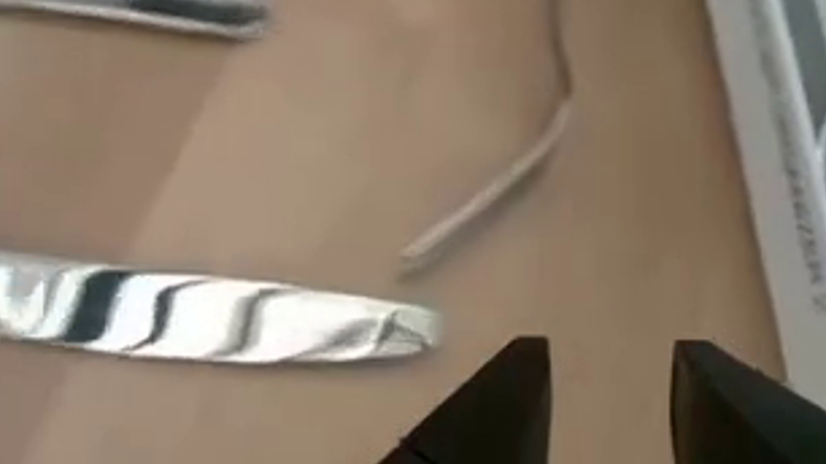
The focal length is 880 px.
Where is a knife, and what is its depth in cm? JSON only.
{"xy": [44, 300], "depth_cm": 19.6}
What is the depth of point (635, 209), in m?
0.243
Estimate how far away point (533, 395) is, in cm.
8.7
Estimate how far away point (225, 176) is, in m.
0.218
